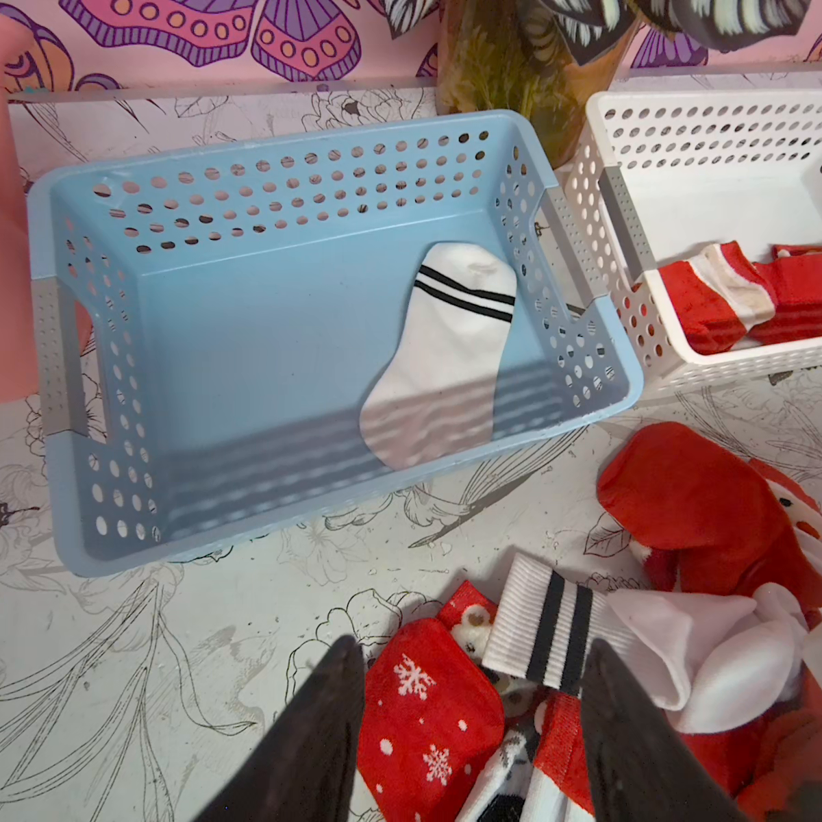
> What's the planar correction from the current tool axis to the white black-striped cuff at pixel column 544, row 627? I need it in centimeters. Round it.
The gripper should go 4cm right and 14cm down.
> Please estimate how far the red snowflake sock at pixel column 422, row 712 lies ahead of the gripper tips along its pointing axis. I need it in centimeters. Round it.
That'd be 9cm.
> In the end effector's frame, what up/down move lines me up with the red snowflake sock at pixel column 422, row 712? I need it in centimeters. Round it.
You'd move 16cm down.
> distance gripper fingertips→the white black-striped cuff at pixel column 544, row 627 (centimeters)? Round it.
About 19cm.
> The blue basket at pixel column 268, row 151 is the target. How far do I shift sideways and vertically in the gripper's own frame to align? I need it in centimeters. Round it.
The gripper should go 13cm left and 9cm up.
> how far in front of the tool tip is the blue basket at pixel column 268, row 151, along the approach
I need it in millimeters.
Still 254mm.
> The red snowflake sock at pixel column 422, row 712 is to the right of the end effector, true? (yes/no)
No
